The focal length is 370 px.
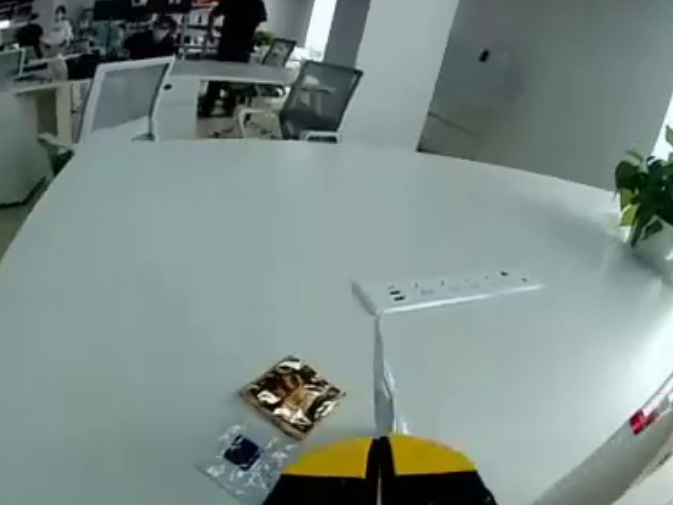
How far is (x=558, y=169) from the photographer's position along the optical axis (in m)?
2.376

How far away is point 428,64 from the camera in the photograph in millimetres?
2530

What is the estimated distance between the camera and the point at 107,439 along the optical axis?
0.205 meters

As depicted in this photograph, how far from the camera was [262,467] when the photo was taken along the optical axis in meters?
0.218

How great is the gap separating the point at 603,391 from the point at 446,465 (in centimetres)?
37.7

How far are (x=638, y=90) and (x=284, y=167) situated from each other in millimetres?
2488

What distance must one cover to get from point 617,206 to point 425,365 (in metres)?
1.428

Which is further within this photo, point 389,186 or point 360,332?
point 389,186

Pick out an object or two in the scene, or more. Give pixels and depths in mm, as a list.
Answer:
- office chair (318, 99): 1944 mm
- round white table (146, 286): 351 mm
- crumpled gold foil packet (293, 395): 275 mm
- white power strip (447, 291): 438 mm
- potted green plant (670, 200): 624 mm

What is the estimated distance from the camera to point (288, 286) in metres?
0.396

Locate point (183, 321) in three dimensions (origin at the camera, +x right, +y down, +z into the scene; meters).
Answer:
(-0.145, 0.063, 0.323)

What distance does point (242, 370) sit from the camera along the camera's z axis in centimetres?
28.9

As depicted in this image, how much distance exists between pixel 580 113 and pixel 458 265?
2.500m

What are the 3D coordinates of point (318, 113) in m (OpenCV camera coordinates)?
(-0.108, -0.765, 1.933)

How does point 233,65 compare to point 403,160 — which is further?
point 233,65

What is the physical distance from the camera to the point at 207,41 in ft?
12.040

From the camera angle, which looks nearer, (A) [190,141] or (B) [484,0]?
(A) [190,141]

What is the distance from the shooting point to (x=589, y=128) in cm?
208.1
